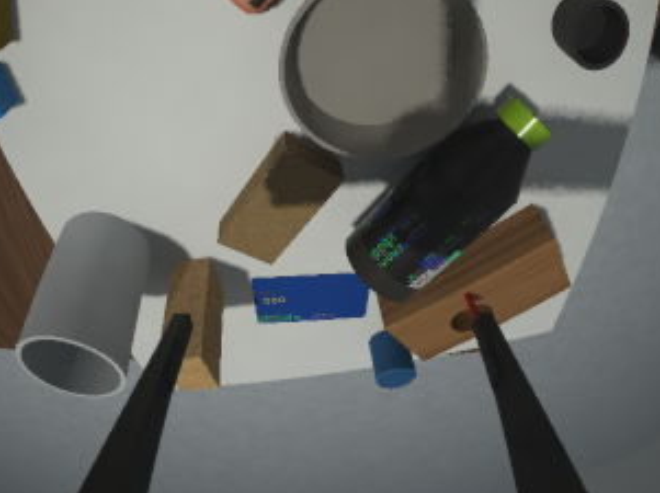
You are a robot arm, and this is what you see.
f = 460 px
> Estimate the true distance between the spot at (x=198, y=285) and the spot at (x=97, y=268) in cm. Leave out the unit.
6.8
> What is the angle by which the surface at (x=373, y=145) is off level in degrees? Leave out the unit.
78
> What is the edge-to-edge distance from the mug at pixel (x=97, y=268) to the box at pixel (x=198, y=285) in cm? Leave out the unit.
1.6
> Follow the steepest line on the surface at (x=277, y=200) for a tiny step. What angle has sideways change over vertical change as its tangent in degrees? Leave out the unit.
90
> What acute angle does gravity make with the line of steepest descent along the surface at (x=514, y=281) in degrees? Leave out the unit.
90
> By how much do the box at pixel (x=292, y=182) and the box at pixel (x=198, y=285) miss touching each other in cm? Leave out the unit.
3.1
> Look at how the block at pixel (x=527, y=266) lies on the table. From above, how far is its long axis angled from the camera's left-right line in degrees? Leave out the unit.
35
